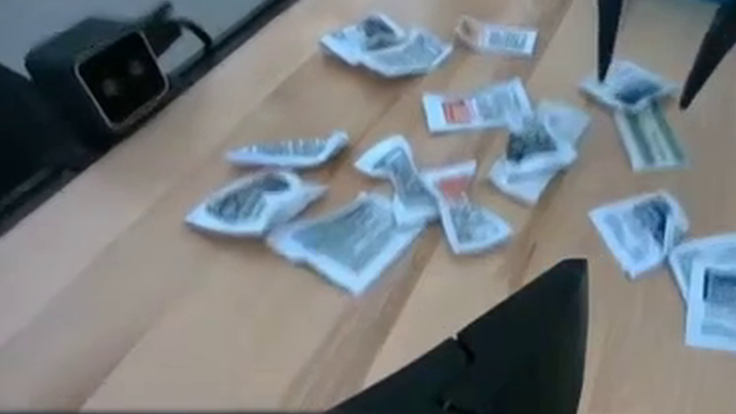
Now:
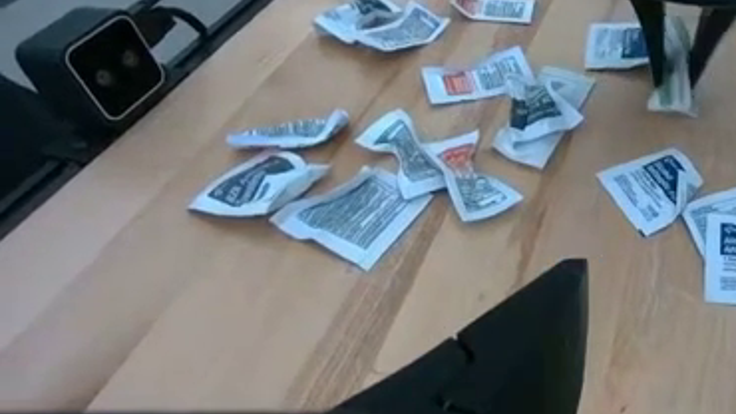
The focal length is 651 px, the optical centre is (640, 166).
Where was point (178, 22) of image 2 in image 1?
[184, 33]
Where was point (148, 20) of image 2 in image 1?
[158, 33]
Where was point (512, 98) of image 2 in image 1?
[509, 131]
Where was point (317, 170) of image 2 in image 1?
[313, 191]
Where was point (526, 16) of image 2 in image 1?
[527, 49]
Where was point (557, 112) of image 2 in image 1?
[553, 147]
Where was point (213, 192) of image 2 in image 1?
[210, 206]
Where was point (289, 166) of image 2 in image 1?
[286, 185]
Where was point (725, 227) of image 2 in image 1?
[708, 273]
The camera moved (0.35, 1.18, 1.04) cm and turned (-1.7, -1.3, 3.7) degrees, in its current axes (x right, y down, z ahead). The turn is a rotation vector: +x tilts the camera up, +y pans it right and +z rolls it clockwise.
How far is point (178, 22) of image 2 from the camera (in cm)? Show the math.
In image 1: (184, 33)
Lens distortion: too large to triangulate
Estimated depth ≈ 38.4 cm
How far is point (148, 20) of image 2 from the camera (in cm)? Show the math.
In image 1: (158, 33)
Lens distortion: too large to triangulate
Estimated depth ≈ 35.5 cm
